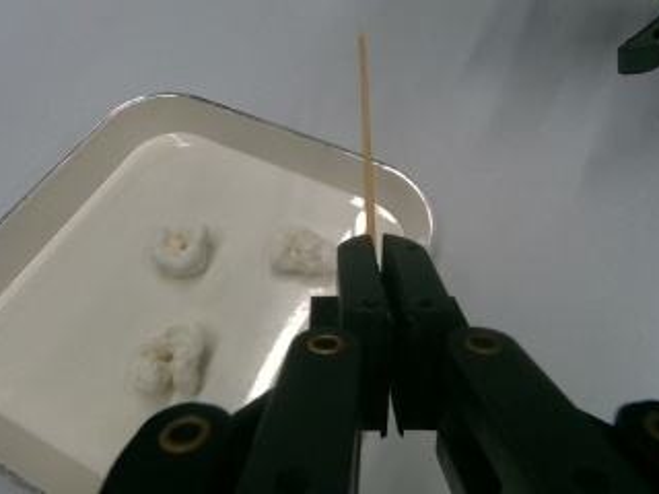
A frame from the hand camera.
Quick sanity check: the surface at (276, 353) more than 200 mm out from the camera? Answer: nope
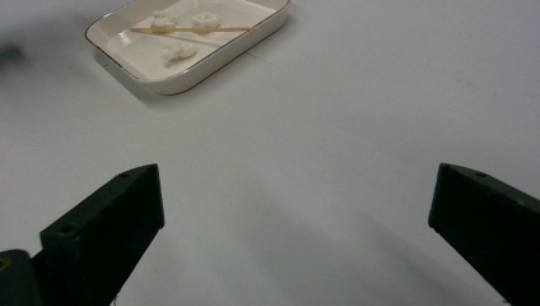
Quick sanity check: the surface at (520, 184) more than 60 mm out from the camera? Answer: yep
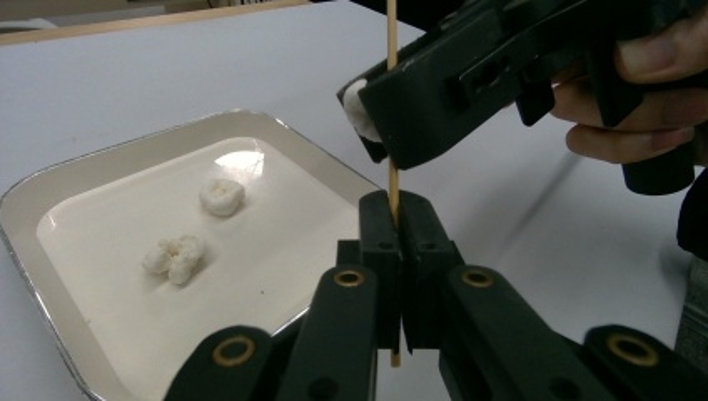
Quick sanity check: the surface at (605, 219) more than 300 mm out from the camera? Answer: nope
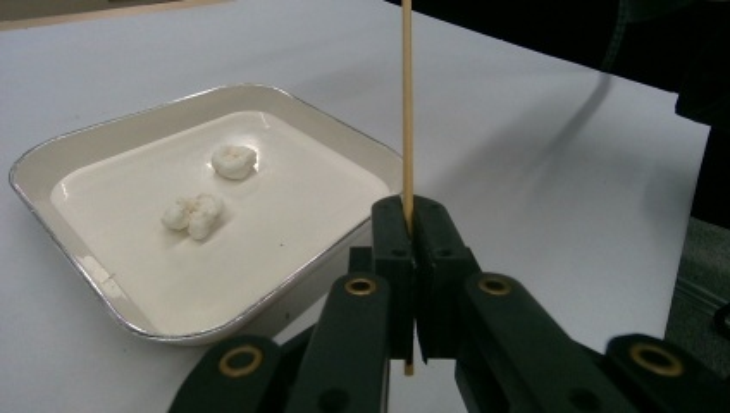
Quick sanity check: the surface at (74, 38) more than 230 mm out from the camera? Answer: yep
